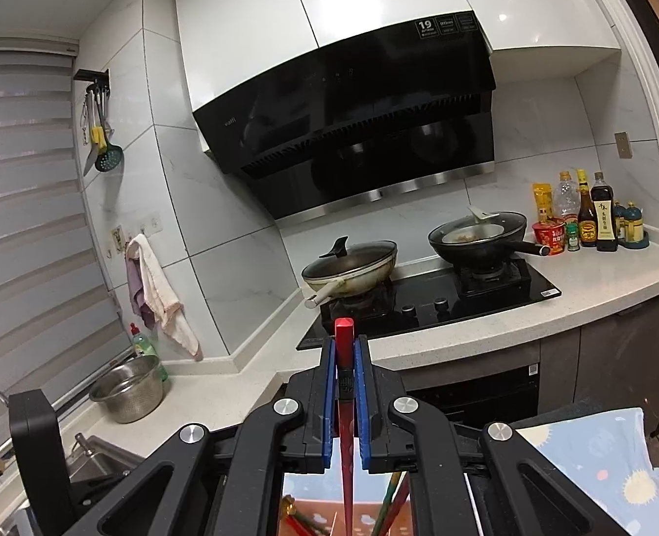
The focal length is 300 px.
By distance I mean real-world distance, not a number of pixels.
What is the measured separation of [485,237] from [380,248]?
331mm

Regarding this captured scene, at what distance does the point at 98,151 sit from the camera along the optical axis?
649mm

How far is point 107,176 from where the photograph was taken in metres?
0.783

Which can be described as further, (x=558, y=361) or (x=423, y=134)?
(x=423, y=134)

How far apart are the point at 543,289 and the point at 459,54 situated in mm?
678

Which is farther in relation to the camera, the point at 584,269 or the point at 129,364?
the point at 129,364

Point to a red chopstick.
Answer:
(347,471)

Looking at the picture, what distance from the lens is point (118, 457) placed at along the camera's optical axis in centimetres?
51.1

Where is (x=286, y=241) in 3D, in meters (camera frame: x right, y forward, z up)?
(-0.189, 1.316, 0.116)

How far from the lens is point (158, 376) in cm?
76.6

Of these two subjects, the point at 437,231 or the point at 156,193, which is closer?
the point at 156,193

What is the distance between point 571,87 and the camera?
0.789m

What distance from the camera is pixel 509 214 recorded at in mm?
833

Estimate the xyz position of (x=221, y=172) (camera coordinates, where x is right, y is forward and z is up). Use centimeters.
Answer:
(-37.7, 97.4, 33.0)

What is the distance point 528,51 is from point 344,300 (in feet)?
3.264

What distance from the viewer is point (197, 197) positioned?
0.841m

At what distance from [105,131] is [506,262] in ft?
4.536

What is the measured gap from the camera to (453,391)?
2.207 feet
